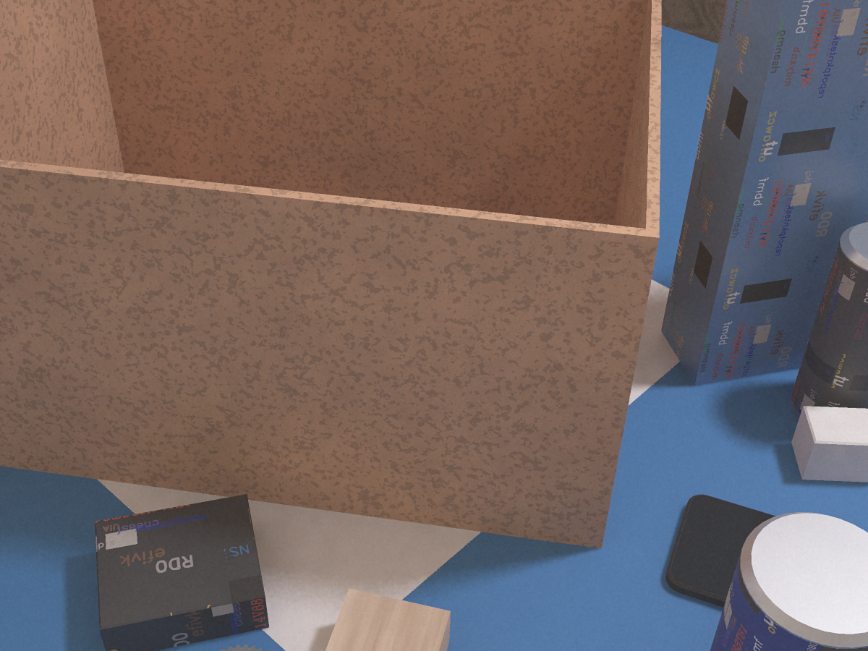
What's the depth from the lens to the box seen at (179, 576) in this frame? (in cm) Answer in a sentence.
The depth of the box seen at (179, 576) is 59.1 cm.
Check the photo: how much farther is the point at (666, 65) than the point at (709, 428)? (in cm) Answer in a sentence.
The extra depth of the point at (666, 65) over the point at (709, 428) is 37.6 cm.
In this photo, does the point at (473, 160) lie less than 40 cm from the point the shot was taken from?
Nope.
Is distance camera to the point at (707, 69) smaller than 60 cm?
Nope.
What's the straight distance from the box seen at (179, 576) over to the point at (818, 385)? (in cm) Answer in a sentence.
Between the box seen at (179, 576) and the point at (818, 385), the distance is 40.1 cm.
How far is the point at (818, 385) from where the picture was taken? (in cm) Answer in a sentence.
The range from the camera to the point at (818, 385) is 70.2 cm.
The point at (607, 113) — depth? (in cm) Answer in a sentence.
The point at (607, 113) appears at a camera distance of 79.6 cm.
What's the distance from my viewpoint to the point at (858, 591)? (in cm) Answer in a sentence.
The z-distance from the camera to the point at (858, 591) is 49.4 cm.
